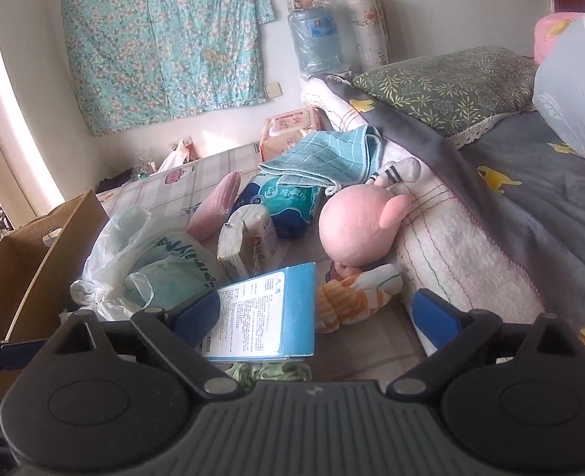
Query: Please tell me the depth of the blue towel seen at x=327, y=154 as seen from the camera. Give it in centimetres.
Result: 45 cm
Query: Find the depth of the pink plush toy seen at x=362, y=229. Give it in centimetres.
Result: 28 cm
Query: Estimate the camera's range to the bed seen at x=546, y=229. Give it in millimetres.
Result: 242 mm
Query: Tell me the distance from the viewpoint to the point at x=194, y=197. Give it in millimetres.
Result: 581 mm
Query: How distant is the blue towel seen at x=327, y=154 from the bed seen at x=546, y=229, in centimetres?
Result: 31 cm
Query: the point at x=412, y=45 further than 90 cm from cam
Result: Yes
